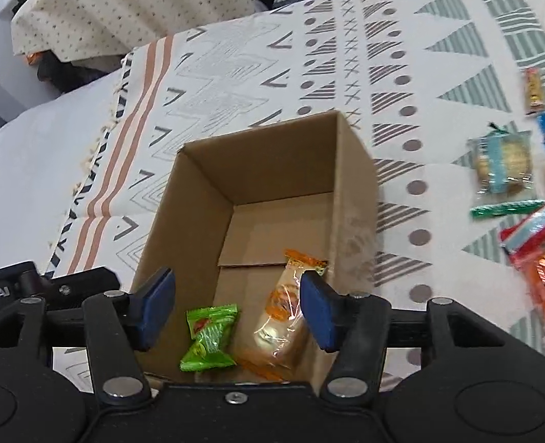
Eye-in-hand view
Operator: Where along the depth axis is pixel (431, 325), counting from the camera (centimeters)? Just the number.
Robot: 8.2
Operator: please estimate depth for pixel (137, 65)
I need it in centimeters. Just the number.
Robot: 65.3
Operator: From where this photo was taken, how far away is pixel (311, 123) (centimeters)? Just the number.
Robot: 27.6
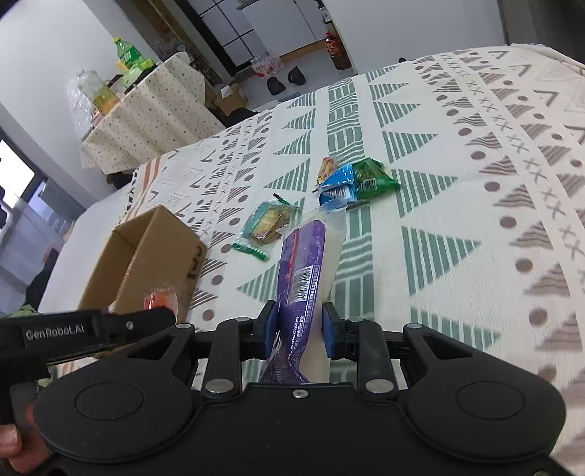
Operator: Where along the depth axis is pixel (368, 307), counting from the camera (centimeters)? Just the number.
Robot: 21.8
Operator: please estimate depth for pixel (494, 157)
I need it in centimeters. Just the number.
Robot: 23.4
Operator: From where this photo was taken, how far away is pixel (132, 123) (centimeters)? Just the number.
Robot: 72.9
